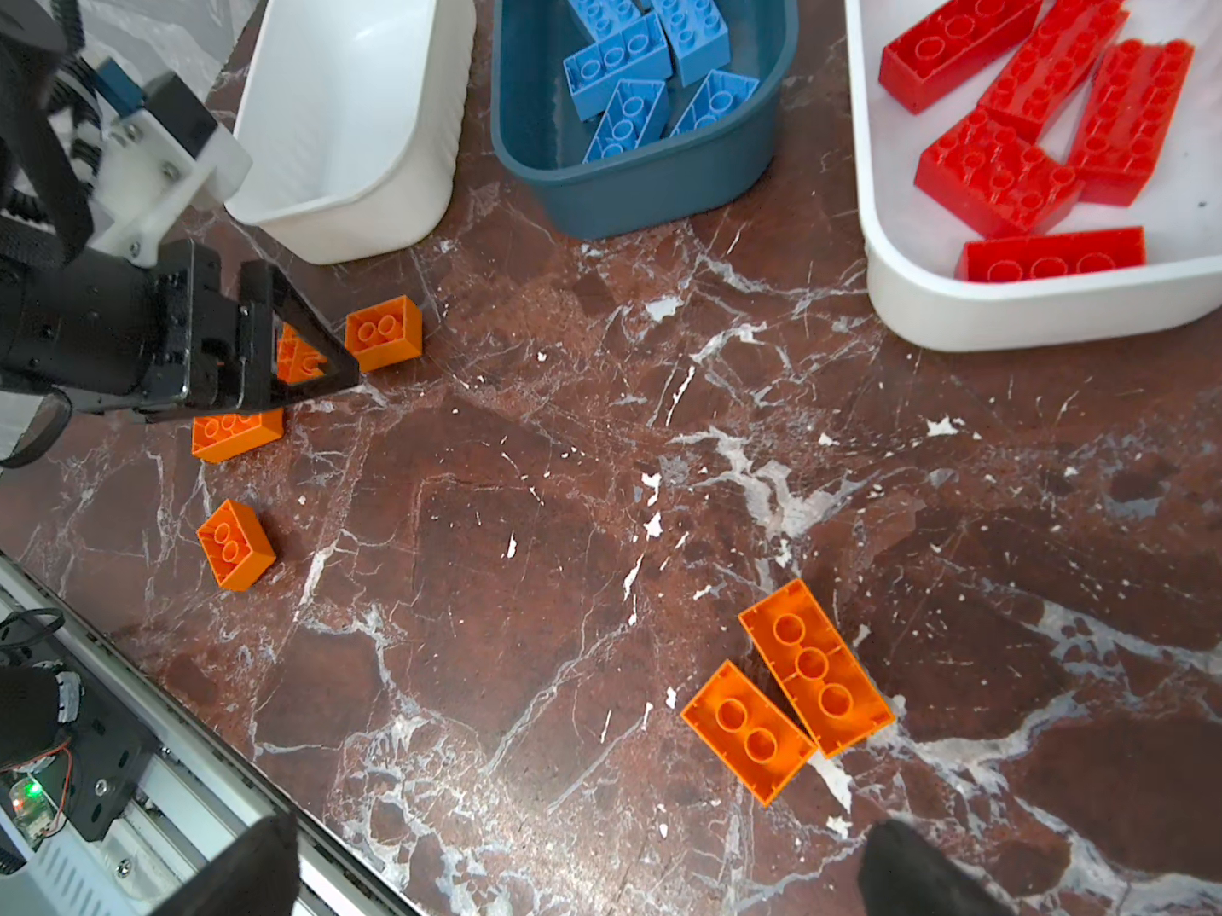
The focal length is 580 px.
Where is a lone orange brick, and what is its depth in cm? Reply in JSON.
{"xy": [235, 542], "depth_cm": 37.8}
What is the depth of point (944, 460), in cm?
26.7
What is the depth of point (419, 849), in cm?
30.6
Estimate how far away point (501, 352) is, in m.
0.371
